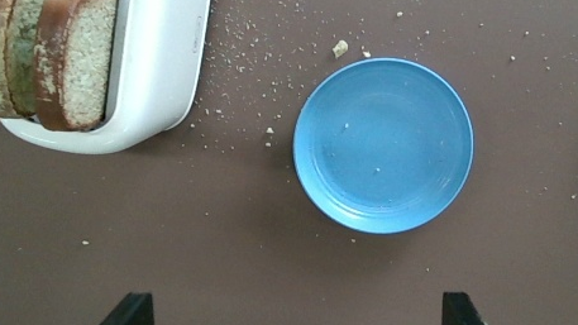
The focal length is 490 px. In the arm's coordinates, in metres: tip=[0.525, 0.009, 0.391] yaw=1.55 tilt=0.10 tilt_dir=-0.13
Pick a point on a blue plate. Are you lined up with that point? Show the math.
Blue plate: at (383, 130)
Where the gripper would land: (325, 108)
Gap right in the picture ≈ 0.065 m
Gap up in the picture ≈ -0.027 m
Picture right, in the arm's axes = (cos(yaw), sin(yaw)) = (cos(1.55), sin(1.55)) = (0.021, 1.000)
Picture up, in the arm's axes = (-sin(yaw), cos(yaw)) = (-1.000, 0.021)
Move = gap right × picture right + gap up × picture up = 0.065 × (0.021, 1.000) + (-0.027) × (-1.000, 0.021) = (0.028, 0.064) m
Goal = tip + move = (0.525, 0.009) + (0.028, 0.064) = (0.553, 0.073) m
Distance to move = √(0.028² + 0.064²) = 0.070 m
Lined up (within 0.02 m)? 0.070 ≥ 0.02, so no
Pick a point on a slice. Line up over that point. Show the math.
Slice: at (77, 18)
Where the gripper would land: (325, 108)
Gap right in the picture ≈ -0.159 m
Gap up in the picture ≈ 0.100 m
Picture right, in the arm's axes = (cos(yaw), sin(yaw)) = (cos(1.55), sin(1.55)) = (0.021, 1.000)
Picture up, in the arm's axes = (-sin(yaw), cos(yaw)) = (-1.000, 0.021)
Move = gap right × picture right + gap up × picture up = -0.159 × (0.021, 1.000) + 0.100 × (-1.000, 0.021) = (-0.103, -0.157) m
Goal = tip + move = (0.525, 0.009) + (-0.103, -0.157) = (0.422, -0.148) m
Distance to move = √((-0.103)² + (-0.157)²) = 0.188 m
Lined up before the move (within 0.02 m)? 0.188 ≥ 0.02, so no
